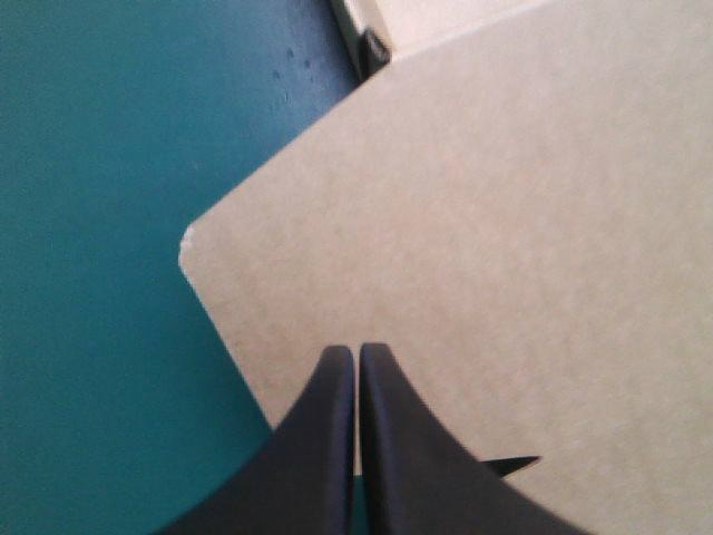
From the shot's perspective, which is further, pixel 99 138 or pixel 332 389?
pixel 99 138

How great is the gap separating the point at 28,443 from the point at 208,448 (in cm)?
9.6

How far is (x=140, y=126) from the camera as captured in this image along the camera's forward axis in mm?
274

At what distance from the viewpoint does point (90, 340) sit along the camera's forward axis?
0.930 feet

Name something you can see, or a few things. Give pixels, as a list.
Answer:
- lid [502,245]

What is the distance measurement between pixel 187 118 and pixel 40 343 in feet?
0.456

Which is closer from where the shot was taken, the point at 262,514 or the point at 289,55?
the point at 262,514

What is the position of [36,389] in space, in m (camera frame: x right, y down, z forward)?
(-0.163, 0.078, 0.288)

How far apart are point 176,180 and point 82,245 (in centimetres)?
5.9

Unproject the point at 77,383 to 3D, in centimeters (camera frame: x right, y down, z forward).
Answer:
(-14.1, 7.4, 28.6)

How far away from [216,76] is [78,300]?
0.133m

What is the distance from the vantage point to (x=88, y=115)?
27.4 centimetres

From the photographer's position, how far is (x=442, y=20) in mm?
262

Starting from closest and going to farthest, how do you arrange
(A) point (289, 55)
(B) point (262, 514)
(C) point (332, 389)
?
(B) point (262, 514)
(C) point (332, 389)
(A) point (289, 55)

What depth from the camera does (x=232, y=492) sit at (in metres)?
0.067

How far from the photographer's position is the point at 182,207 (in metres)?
0.276

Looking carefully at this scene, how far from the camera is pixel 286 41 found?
26.7cm

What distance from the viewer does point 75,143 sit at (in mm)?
276
